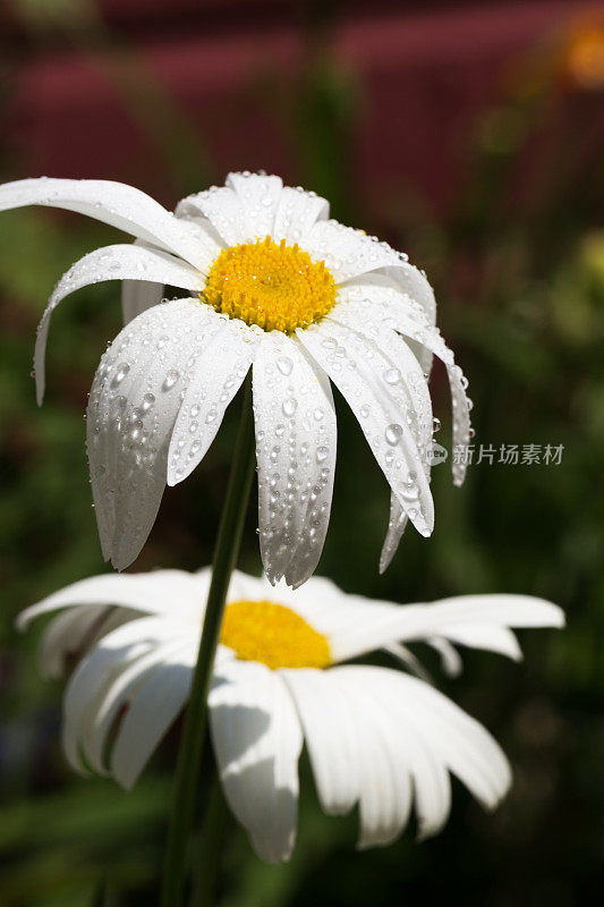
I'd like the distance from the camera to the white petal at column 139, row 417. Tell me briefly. 22.4 cm or so.
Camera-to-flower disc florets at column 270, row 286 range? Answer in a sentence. I'd say 24.4 cm.
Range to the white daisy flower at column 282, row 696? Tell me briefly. Somewhere near 28.0 cm.
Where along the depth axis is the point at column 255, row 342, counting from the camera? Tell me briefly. 23.4 cm.
